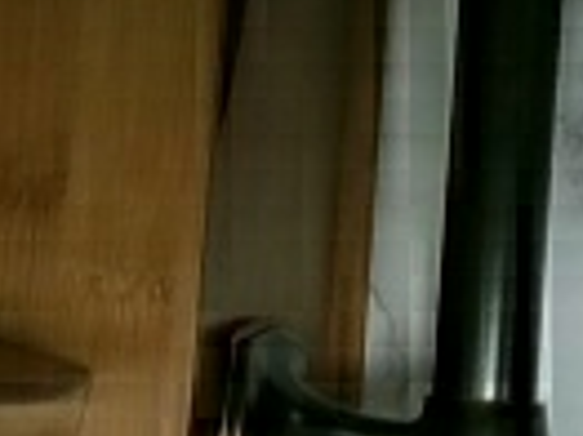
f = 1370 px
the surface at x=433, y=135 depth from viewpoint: 363 mm.
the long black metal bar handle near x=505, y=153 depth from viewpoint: 273 mm.
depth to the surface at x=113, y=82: 251 mm.
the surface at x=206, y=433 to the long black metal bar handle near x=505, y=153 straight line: 81 mm.
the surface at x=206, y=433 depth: 254 mm.
